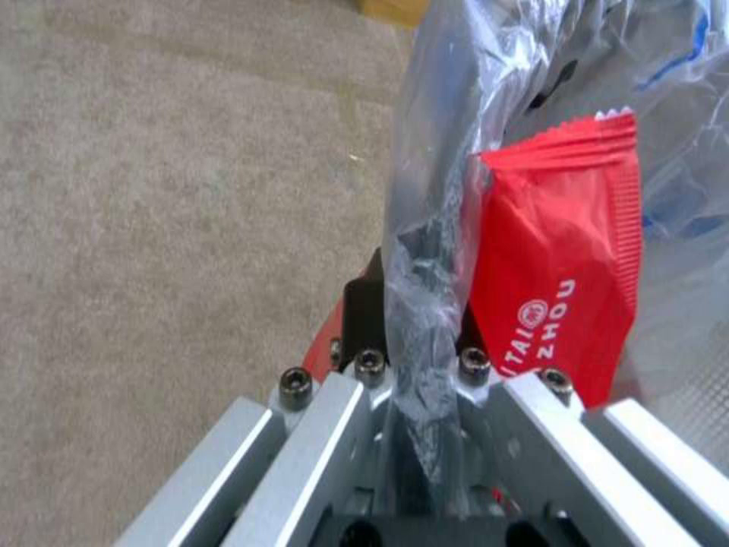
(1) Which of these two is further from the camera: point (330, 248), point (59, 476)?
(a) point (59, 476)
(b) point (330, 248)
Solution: (b) point (330, 248)
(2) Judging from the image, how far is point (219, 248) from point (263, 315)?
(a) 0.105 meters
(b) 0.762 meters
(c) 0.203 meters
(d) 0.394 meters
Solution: (a) 0.105 meters
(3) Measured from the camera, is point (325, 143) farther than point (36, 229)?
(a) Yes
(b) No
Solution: (a) Yes
